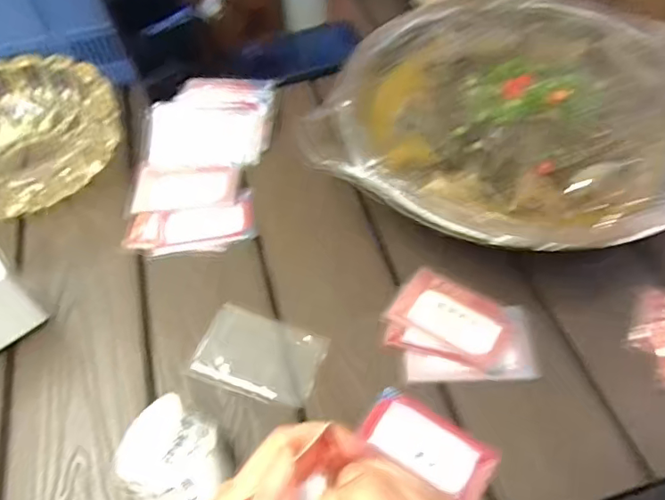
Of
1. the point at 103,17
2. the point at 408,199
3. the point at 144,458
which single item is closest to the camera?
the point at 144,458

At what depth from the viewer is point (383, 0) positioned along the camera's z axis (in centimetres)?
67.7

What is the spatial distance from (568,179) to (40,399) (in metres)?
0.425

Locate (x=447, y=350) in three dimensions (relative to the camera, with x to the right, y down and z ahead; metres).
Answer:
(0.084, 0.074, 0.384)

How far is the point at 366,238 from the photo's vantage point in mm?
454

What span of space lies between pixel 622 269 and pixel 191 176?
1.268ft

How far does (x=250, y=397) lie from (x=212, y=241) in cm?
14.6

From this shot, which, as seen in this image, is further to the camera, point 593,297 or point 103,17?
point 103,17

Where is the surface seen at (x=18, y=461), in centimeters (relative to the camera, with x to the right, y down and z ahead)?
(-21.3, 14.3, 36.2)

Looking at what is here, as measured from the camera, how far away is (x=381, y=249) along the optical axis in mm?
448

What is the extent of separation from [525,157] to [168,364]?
12.47 inches

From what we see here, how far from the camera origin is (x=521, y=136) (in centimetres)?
41.1

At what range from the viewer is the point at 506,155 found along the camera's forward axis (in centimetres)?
41.1

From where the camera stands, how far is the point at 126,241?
1.536 feet

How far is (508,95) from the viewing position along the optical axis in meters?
0.419

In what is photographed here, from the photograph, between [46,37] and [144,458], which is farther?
[46,37]

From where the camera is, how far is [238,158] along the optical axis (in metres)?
0.508

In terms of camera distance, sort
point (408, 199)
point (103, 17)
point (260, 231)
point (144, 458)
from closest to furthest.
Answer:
point (144, 458) → point (408, 199) → point (260, 231) → point (103, 17)

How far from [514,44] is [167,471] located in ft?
1.502

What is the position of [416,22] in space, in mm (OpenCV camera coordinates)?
(81, -219, 504)

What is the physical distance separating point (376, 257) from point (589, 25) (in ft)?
0.989

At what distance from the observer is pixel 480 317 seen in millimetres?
394

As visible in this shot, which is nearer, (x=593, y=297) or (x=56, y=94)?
(x=593, y=297)
